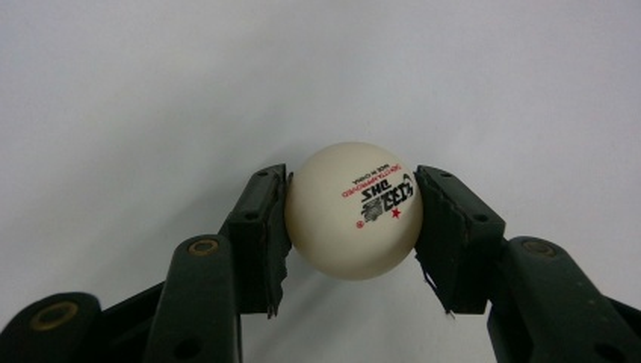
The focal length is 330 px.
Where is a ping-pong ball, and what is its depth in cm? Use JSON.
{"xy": [353, 209], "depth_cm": 7.0}
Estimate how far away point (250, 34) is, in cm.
14.7
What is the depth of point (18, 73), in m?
0.141
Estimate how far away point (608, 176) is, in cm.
14.5
